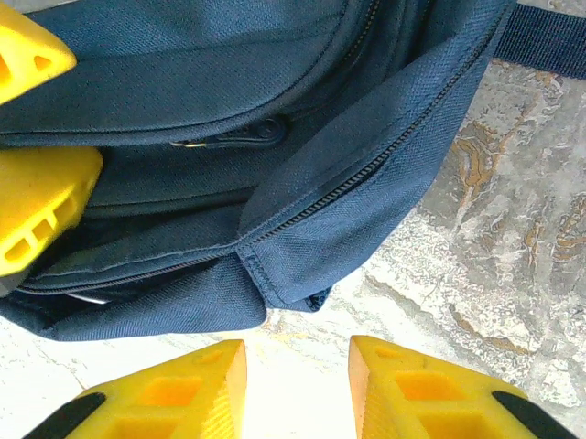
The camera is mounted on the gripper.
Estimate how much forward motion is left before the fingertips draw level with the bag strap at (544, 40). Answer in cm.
Roughly 10.2 centimeters.
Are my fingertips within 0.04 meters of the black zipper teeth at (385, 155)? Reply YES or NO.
NO.
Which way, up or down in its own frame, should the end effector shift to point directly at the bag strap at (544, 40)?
Up.
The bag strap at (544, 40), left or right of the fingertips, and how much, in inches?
Right 4.2 inches.
